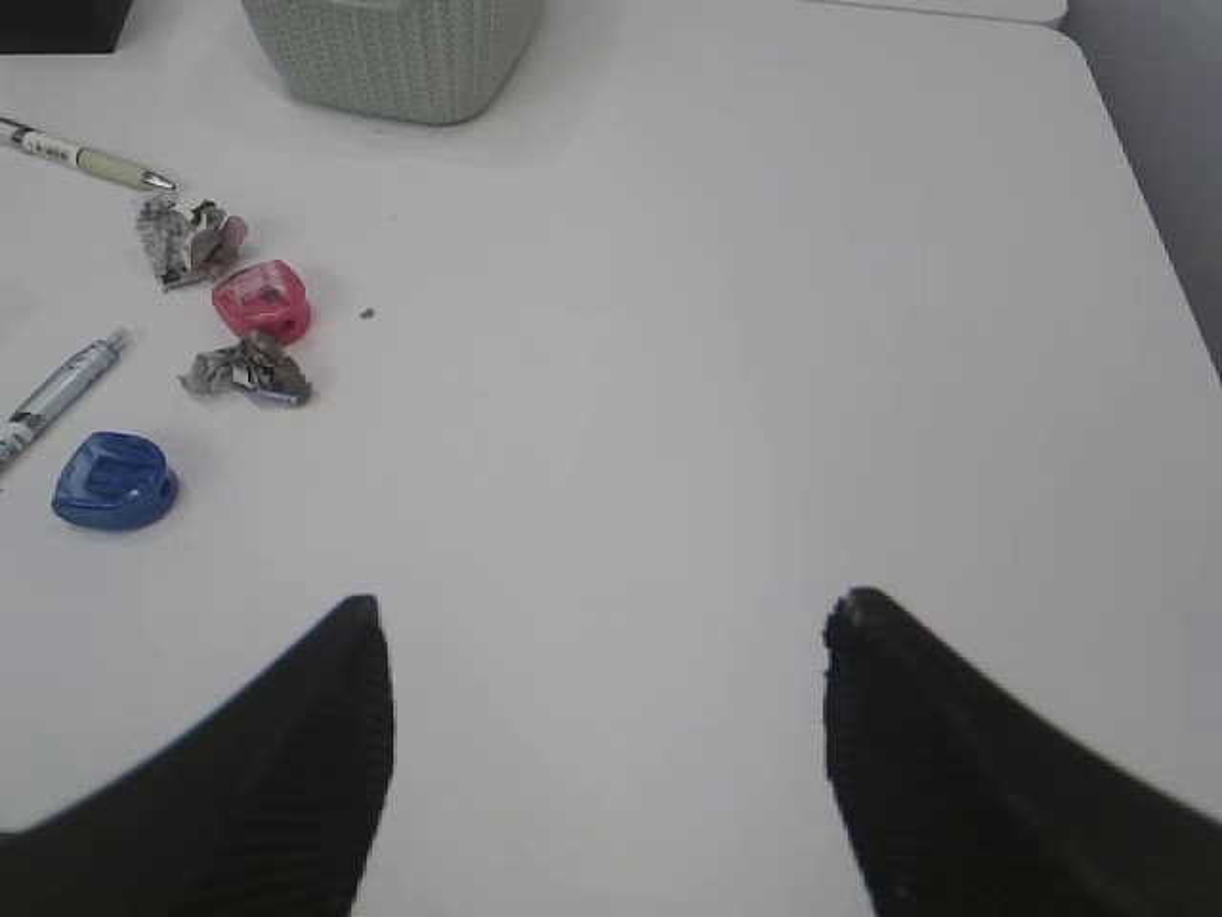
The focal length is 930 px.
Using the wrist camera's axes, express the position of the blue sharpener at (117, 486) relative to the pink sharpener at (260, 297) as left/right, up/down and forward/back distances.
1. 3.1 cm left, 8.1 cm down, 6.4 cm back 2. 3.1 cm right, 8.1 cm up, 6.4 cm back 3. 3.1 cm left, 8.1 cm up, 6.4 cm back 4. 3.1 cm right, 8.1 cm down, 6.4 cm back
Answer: 1
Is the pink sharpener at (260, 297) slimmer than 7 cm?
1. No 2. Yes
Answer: 2
